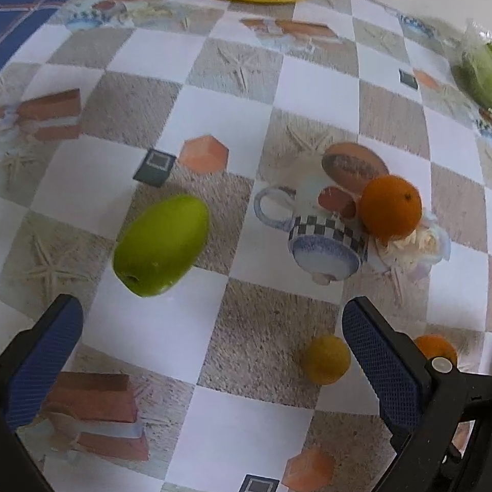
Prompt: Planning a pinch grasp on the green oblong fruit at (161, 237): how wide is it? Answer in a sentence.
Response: The estimated width of the green oblong fruit at (161, 237) is 3.5cm.

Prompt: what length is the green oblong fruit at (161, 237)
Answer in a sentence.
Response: The real-world length of the green oblong fruit at (161, 237) comes to approximately 5.7cm.

